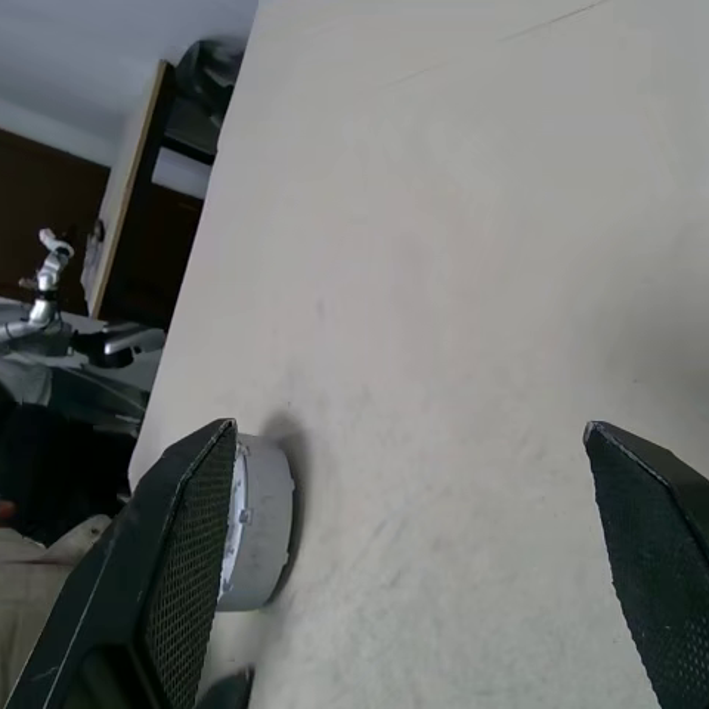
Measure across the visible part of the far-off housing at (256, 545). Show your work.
Actual size ≈ 8.2 cm
Edges: (249, 610), (269, 441)
Size in the image = √((269 − 249)² + (610 − 441)²) = 170 px
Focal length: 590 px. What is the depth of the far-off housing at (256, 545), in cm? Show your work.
Distance = focal length × actual size ÷ size in the image = 590 × 8.2 ÷ 170 = 28.5 cm
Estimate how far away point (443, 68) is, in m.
0.273
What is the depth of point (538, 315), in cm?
17.7
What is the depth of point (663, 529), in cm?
7.8
